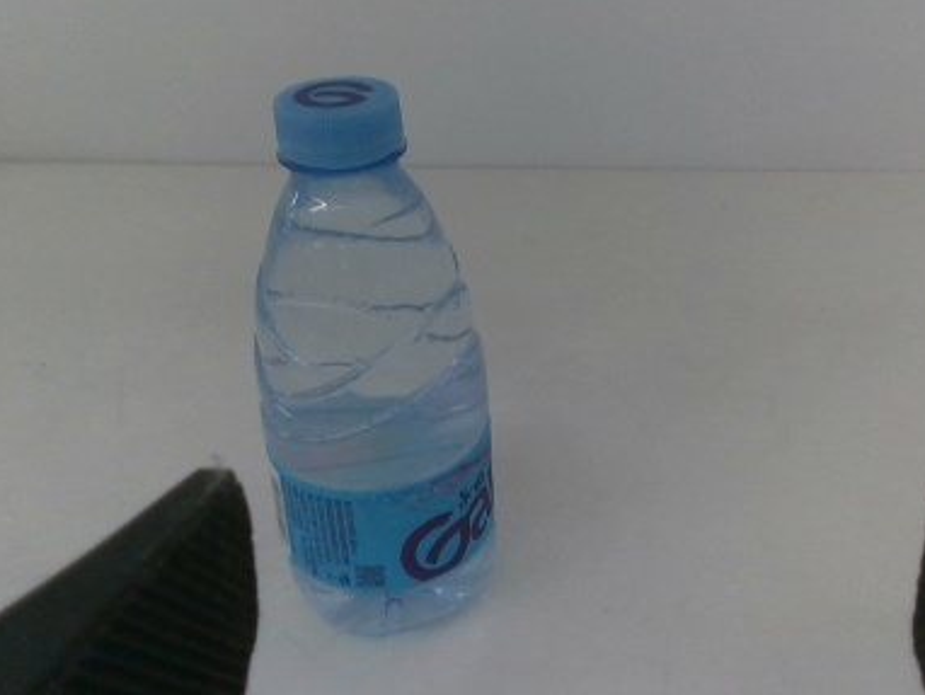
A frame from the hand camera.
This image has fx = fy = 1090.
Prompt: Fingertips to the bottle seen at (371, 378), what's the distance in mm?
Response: Around 173 mm, I'd say.

